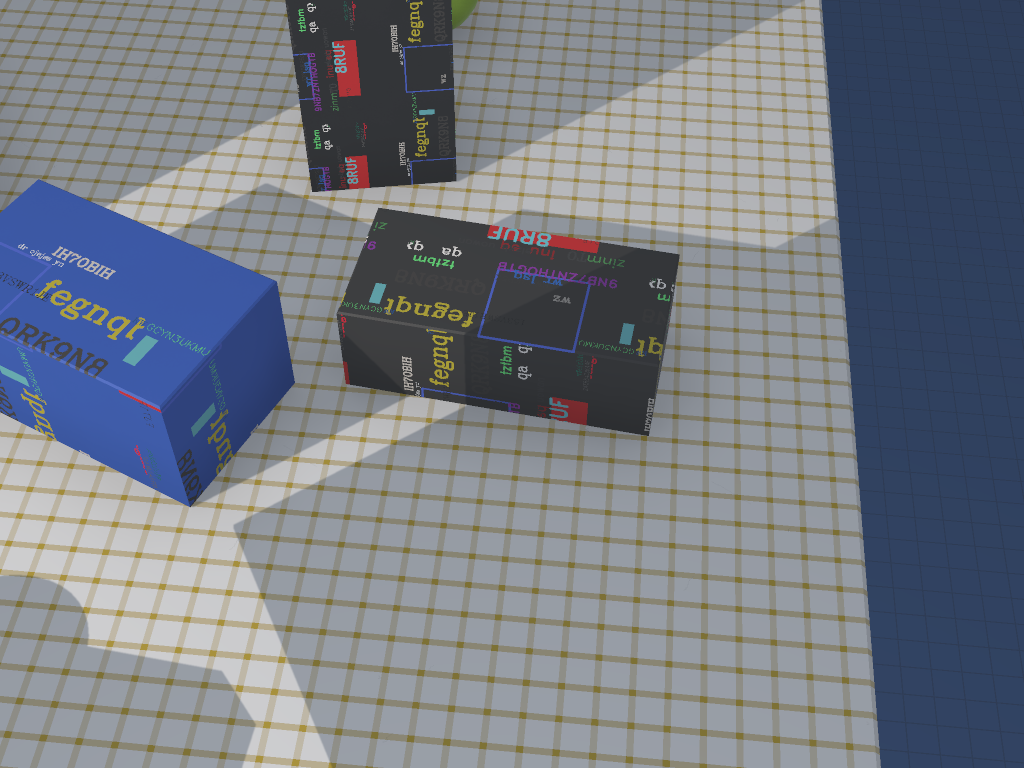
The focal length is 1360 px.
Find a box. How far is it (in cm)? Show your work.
Position in the image: (134, 342)
Endpoints: (81, 452), (173, 237)
Apparent size = sqrt((173 - 81)^2 + (452 - 237)^2) = 234 px
Real size ≈ 9.8 cm
Distance = focal length * real size / apparent size = 1360 * 9.8 / 234 = 57.0 cm
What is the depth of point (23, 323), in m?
0.530
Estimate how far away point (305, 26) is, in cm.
59.9
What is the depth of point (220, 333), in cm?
52.8
